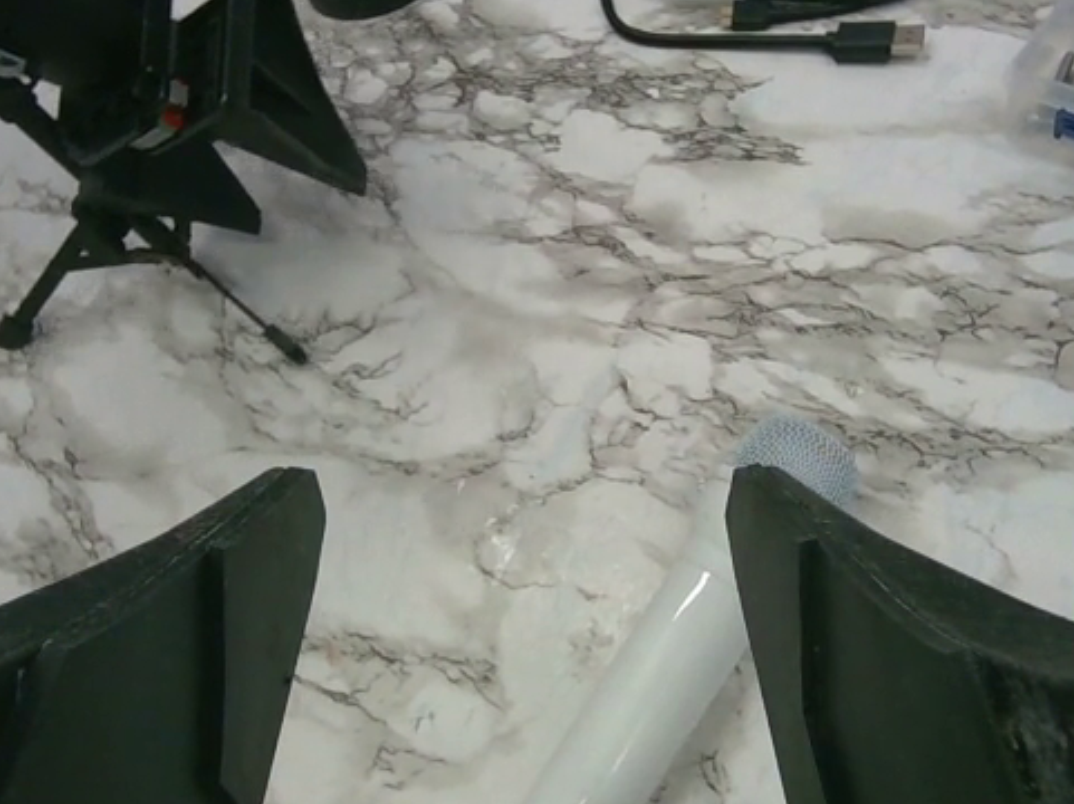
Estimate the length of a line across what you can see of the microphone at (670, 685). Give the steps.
Real size: about 3.3 cm
Edges: (618, 651), (706, 709)
Apparent size = sqrt((706 - 618)^2 + (709 - 651)^2) = 105 px
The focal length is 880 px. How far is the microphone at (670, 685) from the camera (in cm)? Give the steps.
Distance = focal length * real size / apparent size = 880 * 3.3 / 105 = 27.7 cm
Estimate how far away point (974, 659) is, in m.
0.068
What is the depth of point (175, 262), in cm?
44.9
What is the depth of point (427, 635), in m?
0.342
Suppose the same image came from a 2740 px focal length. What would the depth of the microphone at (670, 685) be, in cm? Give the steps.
Distance = focal length * real size / apparent size = 2740 * 3.3 / 105 = 86.1 cm
